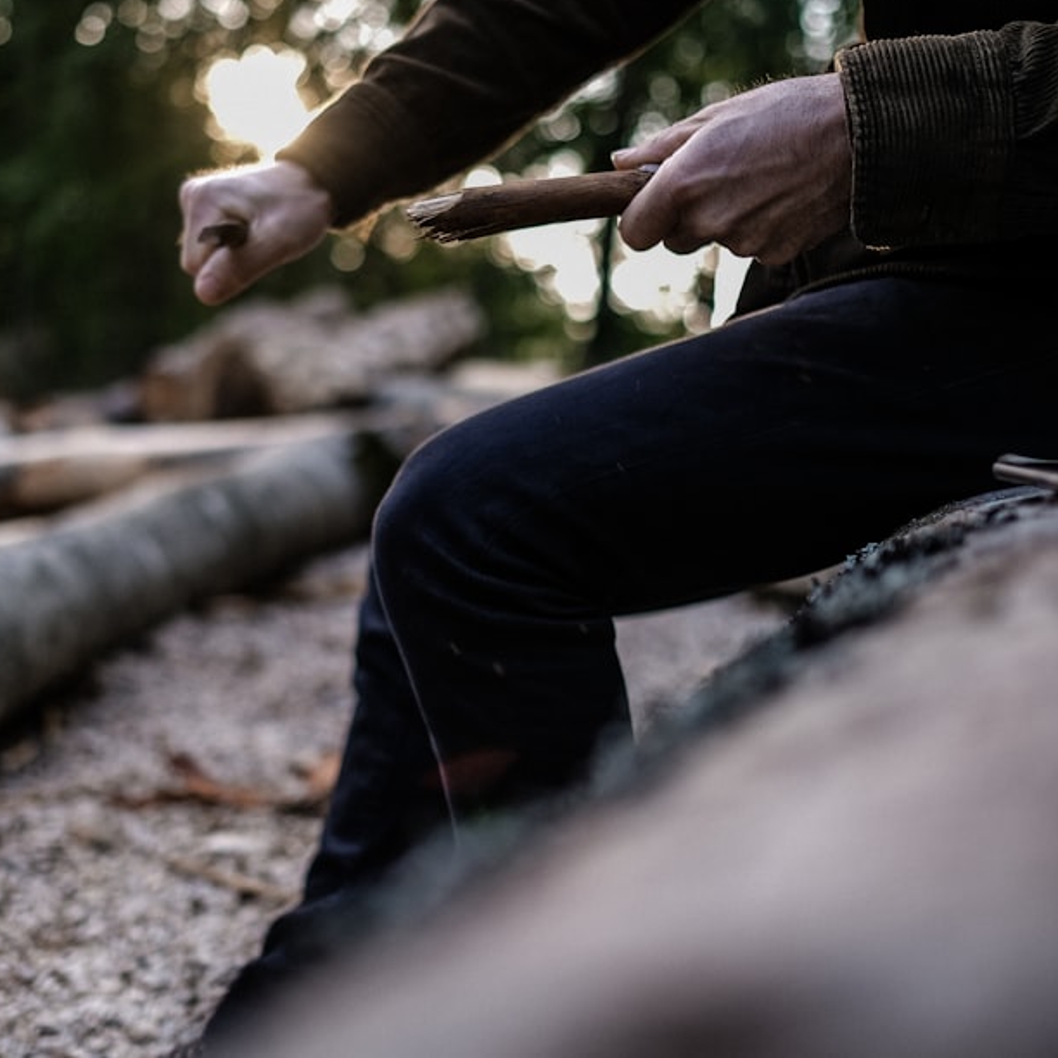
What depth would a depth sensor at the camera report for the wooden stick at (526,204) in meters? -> 0.697 metres
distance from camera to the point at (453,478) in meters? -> 0.712 metres
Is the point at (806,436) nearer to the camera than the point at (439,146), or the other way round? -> The point at (806,436)
